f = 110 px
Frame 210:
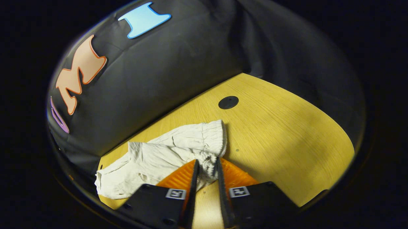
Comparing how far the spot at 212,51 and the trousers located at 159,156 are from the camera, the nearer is the trousers located at 159,156.
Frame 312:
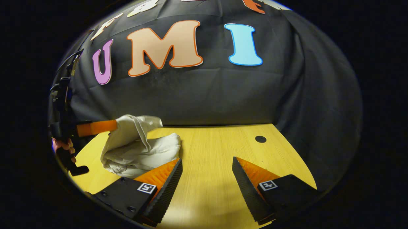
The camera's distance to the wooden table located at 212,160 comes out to 35.3 cm.
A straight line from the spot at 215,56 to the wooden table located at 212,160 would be 48.8 cm long.
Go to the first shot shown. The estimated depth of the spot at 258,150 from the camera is 15.8 cm.
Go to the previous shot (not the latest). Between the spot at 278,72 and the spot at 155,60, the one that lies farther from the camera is the spot at 278,72.
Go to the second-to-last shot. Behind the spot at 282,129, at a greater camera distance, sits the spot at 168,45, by 9.8 cm.
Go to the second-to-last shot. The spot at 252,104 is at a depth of 25.1 cm.
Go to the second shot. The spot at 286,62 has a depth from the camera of 37.1 cm.
